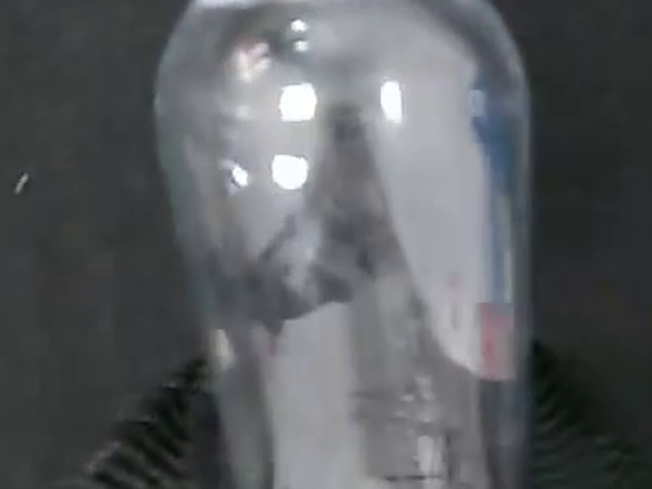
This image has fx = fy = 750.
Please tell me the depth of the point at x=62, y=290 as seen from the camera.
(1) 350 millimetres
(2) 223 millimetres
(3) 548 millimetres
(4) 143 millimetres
4
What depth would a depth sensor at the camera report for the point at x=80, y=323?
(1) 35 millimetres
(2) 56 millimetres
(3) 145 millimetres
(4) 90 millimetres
3
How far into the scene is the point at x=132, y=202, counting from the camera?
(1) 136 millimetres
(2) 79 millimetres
1
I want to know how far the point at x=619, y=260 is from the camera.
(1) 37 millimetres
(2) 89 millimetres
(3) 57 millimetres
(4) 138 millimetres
4
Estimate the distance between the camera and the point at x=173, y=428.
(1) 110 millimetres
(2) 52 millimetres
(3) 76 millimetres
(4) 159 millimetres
1
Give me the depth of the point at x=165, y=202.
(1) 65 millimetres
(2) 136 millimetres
2
